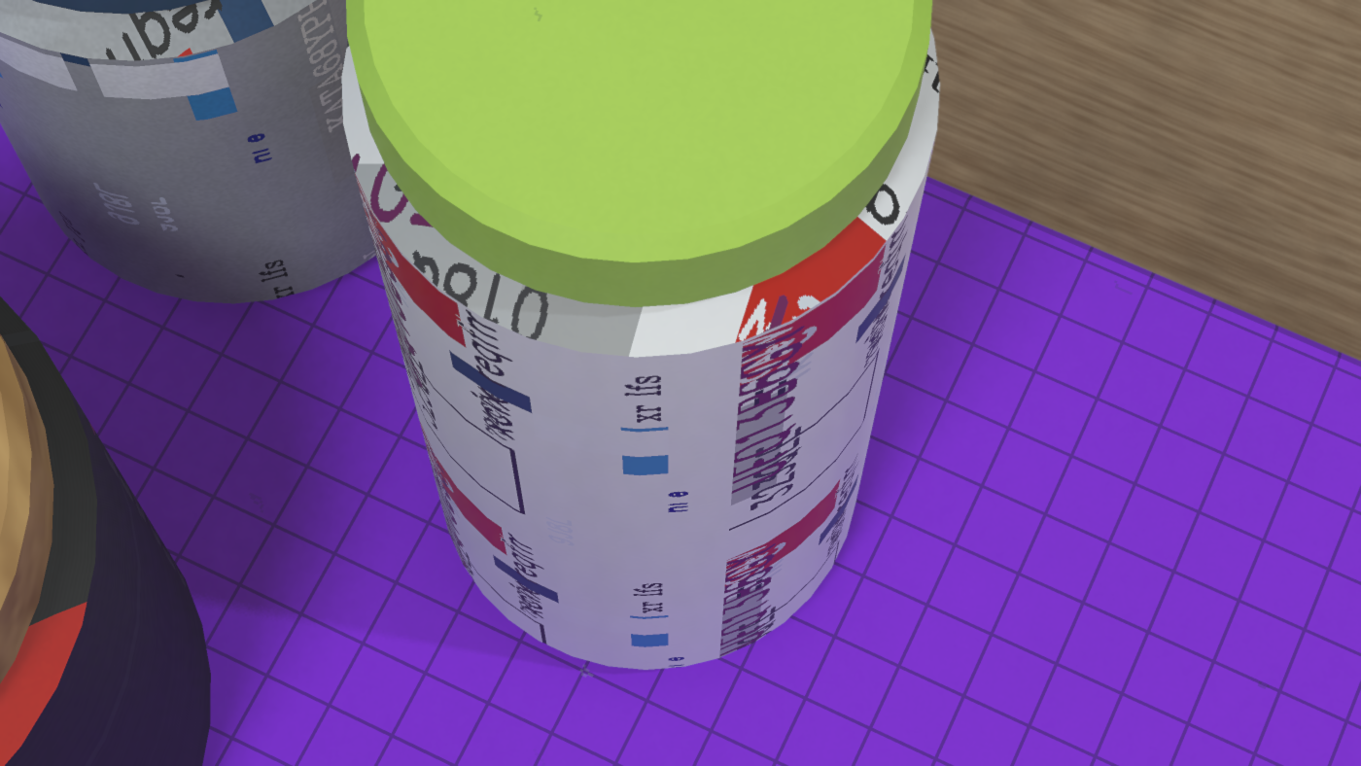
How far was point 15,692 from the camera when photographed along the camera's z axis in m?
0.287

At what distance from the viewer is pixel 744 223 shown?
0.242 meters

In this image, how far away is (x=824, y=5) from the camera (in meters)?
0.251

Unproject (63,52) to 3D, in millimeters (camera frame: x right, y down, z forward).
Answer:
(-80, -43, 322)

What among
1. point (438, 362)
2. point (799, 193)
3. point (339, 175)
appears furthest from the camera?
point (339, 175)

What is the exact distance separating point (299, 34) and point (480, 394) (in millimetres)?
71

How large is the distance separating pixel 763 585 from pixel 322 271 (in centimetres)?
9.3

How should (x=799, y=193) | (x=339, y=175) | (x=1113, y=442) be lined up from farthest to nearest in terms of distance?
(x=1113, y=442), (x=339, y=175), (x=799, y=193)

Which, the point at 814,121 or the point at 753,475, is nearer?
the point at 814,121

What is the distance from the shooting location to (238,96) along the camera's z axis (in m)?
0.335

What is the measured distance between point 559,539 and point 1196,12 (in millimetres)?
950

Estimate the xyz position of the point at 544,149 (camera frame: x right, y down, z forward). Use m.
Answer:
(-0.013, -0.023, 0.245)

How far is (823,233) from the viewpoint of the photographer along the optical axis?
0.252 meters

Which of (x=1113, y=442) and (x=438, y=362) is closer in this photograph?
(x=438, y=362)

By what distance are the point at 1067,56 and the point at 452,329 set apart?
3.173 feet

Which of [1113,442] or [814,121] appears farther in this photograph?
[1113,442]

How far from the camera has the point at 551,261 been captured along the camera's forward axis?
245 mm

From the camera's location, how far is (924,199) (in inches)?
16.11

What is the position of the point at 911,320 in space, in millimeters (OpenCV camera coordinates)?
(37, -10, 401)

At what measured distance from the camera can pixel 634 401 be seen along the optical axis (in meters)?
0.270

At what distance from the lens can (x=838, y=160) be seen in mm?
244

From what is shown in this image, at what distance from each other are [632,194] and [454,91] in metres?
0.021
